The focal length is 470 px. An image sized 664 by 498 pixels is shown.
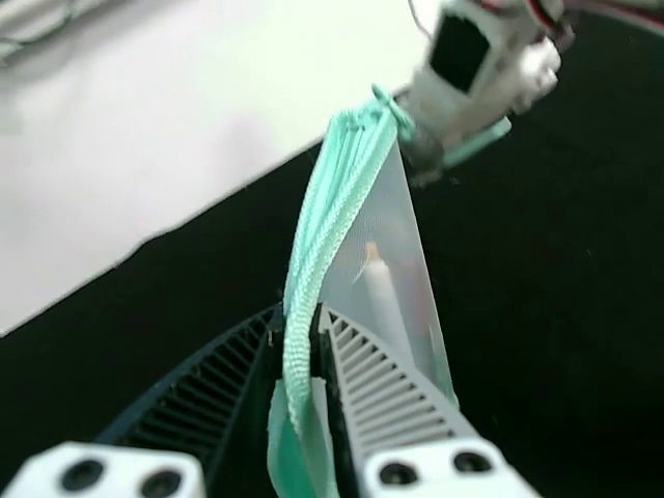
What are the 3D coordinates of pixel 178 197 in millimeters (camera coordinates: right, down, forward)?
(-170, -55, 562)

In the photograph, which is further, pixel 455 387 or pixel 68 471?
pixel 455 387

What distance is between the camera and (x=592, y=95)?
0.476m

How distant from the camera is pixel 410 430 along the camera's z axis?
87 millimetres

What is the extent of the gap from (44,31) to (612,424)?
0.533 m

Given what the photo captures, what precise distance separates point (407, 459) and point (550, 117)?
0.482m

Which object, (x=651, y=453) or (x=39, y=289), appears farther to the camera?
(x=39, y=289)

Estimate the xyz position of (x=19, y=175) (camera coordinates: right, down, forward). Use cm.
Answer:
(-30.9, -6.9, 48.4)

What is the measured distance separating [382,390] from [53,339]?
506 mm

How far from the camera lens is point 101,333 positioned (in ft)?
1.583

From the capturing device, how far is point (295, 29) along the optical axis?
0.508 m

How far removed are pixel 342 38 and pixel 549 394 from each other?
1.377 feet

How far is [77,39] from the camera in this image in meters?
0.438

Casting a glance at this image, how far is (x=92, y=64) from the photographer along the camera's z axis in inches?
17.86

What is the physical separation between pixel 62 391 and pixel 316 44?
1.439 feet

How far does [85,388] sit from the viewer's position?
43.6cm

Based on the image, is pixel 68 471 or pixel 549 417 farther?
pixel 549 417

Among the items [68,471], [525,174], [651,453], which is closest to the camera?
[68,471]

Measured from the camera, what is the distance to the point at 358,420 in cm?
8.9

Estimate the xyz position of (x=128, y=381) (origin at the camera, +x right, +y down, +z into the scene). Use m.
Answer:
(-0.174, 0.123, 0.425)

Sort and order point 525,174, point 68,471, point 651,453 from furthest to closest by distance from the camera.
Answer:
point 525,174, point 651,453, point 68,471

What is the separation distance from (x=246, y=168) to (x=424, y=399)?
50.8cm

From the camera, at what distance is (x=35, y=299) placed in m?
0.558
